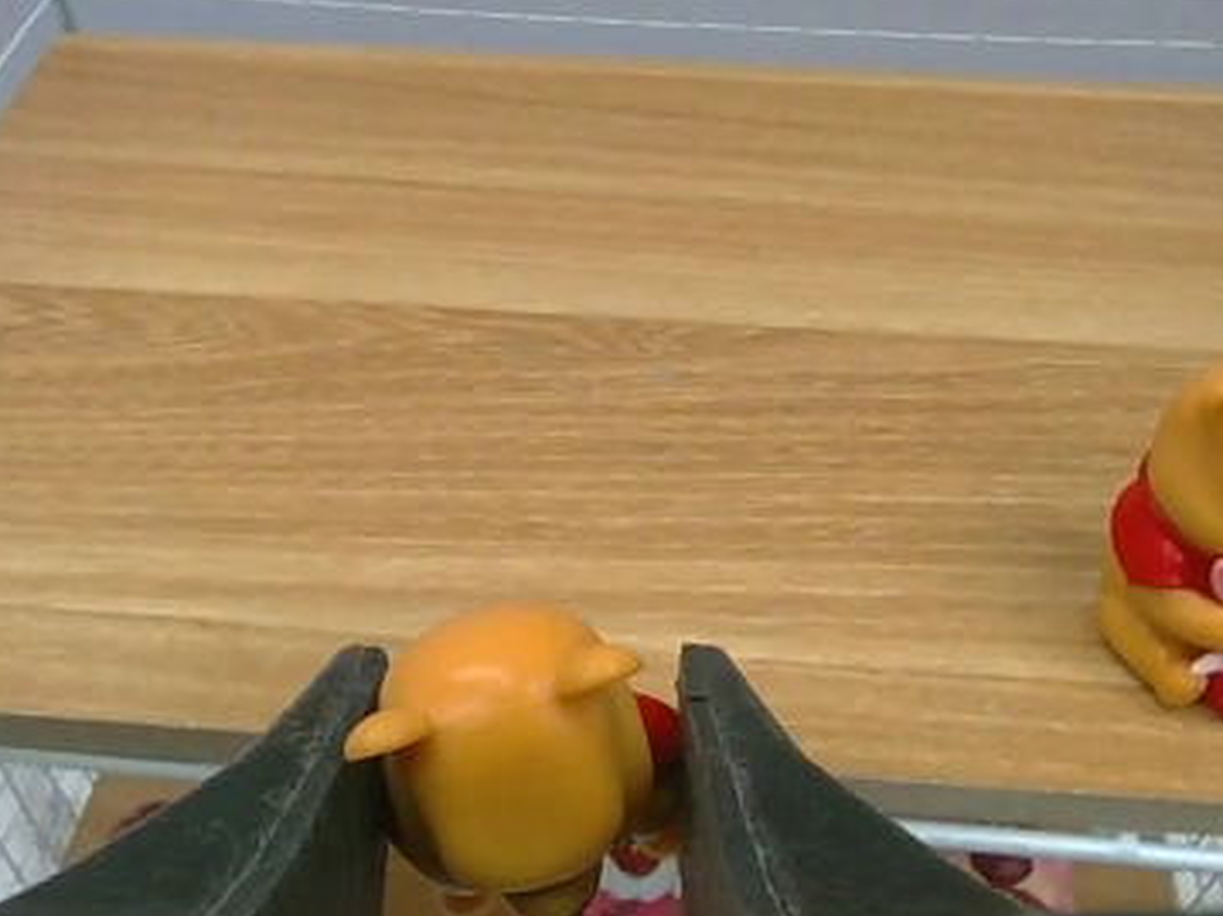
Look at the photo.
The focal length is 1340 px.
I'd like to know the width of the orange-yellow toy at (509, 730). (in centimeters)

3.0

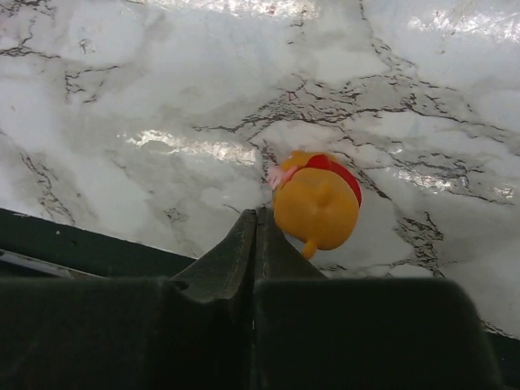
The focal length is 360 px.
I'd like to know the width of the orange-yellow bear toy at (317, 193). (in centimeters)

3.3

